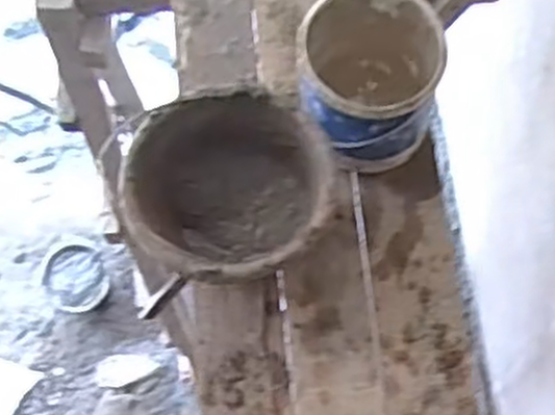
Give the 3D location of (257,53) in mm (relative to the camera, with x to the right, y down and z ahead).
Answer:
(-27, -227, 1262)

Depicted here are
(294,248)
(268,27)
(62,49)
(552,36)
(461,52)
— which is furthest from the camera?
(461,52)

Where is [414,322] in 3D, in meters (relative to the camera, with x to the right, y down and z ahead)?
(0.181, 0.153, 1.079)

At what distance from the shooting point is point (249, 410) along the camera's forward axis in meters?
1.067

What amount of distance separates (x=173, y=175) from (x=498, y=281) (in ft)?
5.021

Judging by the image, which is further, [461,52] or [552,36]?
[461,52]

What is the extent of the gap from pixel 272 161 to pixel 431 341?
1.036ft

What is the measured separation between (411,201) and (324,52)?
0.233 m

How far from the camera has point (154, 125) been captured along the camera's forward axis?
40.55 inches

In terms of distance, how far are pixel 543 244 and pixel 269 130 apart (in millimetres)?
987

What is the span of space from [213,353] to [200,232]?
0.161 m

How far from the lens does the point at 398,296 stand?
43.09 inches

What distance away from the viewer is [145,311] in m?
2.308

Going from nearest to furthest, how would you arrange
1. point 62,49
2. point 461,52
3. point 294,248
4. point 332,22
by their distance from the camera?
point 294,248 → point 332,22 → point 62,49 → point 461,52

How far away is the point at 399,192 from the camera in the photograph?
114.5 centimetres

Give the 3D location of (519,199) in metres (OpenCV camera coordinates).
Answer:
(0.600, -0.022, 2.018)

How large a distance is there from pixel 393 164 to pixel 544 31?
0.682 meters

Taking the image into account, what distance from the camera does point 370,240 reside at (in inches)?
45.26

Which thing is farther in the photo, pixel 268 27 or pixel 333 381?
pixel 268 27

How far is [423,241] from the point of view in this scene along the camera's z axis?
44.00 inches

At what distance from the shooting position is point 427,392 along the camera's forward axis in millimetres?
1043

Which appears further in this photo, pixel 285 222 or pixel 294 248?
pixel 285 222

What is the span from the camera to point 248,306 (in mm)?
1133
